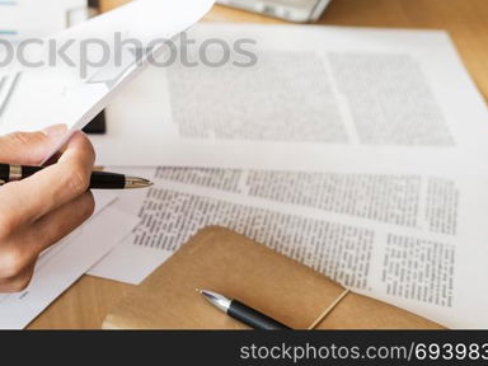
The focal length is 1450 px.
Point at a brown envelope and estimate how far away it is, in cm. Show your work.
Position in the image: (249, 287)
Edge pixels: (127, 295), (440, 325)
Size in the image = √((440 − 127)² + (325 − 295)²) = 314 px
Actual size ≈ 16.0 cm
Depth = focal length × actual size / size in the image = 1450 × 16.0 / 314 = 73.9 cm
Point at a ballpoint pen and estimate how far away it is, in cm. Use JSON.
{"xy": [3, 172], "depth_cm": 73.4}
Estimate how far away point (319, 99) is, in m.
0.914
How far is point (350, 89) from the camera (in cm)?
92.7
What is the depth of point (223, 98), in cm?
91.0
